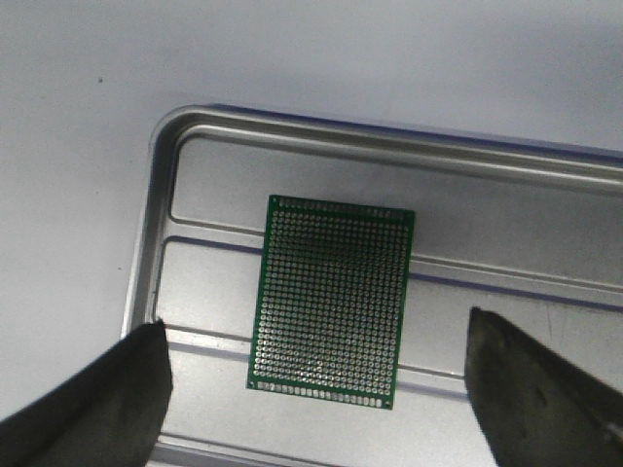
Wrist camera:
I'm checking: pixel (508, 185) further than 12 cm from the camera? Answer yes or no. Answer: yes
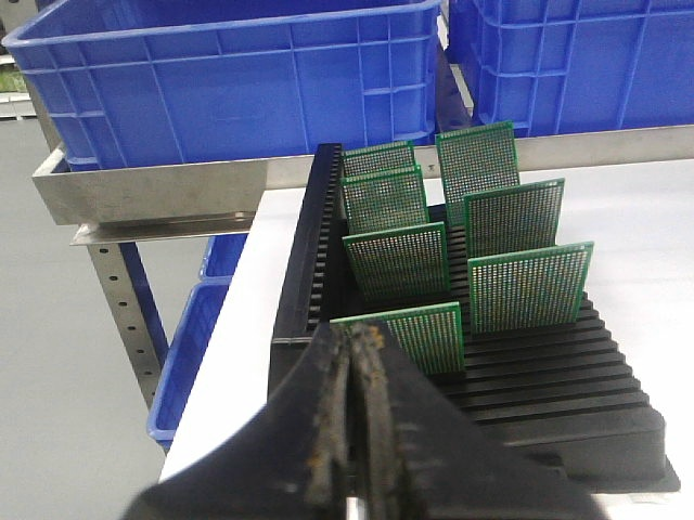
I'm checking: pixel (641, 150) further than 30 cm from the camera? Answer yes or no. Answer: yes
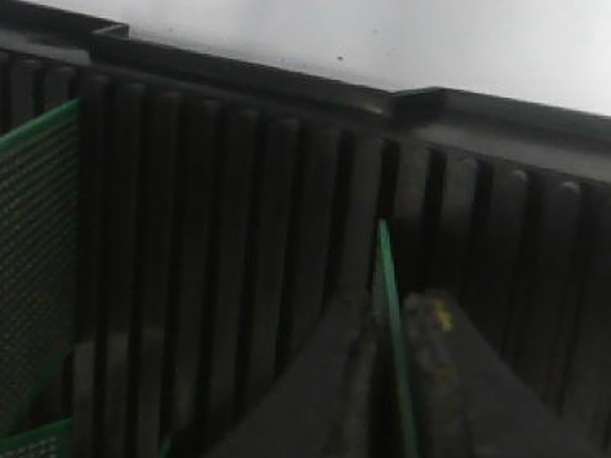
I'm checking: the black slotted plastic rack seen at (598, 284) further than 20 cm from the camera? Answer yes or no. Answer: no
